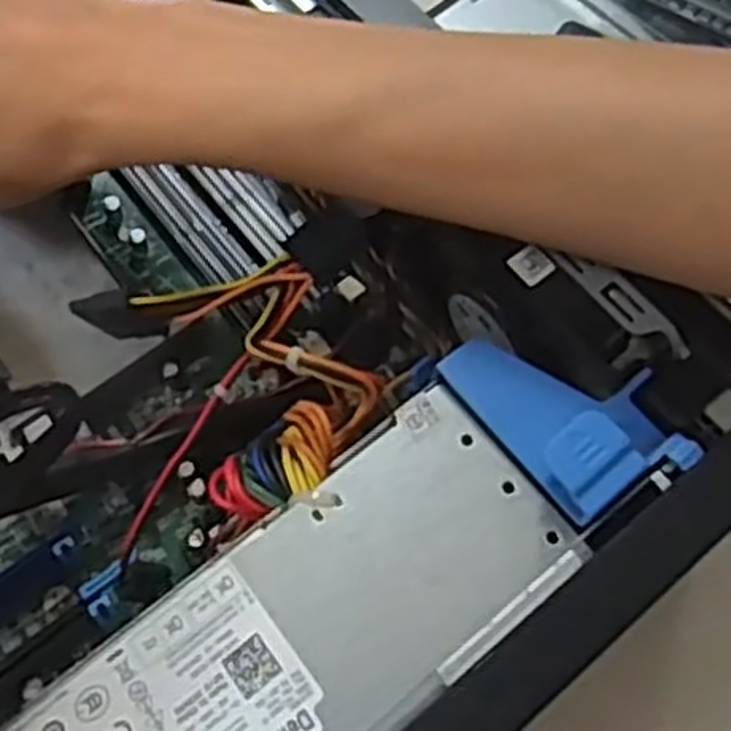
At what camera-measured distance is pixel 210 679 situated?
24.0 centimetres

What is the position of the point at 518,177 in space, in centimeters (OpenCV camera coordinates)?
(3.6, -4.4, 23.3)

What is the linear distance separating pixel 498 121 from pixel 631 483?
9.1cm

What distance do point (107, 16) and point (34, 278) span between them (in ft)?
0.333

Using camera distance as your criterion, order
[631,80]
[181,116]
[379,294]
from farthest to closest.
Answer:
[379,294], [181,116], [631,80]

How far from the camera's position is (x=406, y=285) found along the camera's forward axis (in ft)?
1.092

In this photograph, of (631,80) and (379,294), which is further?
(379,294)

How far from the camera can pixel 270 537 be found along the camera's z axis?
0.252 meters

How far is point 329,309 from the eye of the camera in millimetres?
332

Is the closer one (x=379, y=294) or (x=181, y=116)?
(x=181, y=116)

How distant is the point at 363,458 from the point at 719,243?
100mm

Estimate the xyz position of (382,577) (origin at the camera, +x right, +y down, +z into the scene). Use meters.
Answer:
(0.003, 0.048, 0.249)

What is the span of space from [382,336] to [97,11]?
139mm

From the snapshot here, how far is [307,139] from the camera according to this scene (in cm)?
24.9

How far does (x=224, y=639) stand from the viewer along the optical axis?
24.4 cm

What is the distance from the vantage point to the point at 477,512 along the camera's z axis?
256 mm

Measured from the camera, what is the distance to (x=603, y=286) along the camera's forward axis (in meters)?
0.268

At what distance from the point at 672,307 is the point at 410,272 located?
0.293ft

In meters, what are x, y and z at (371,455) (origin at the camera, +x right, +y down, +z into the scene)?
(0.001, 0.021, 0.261)

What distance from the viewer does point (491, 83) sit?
0.771ft

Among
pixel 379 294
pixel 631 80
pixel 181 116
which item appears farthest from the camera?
pixel 379 294

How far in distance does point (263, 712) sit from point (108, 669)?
0.036m
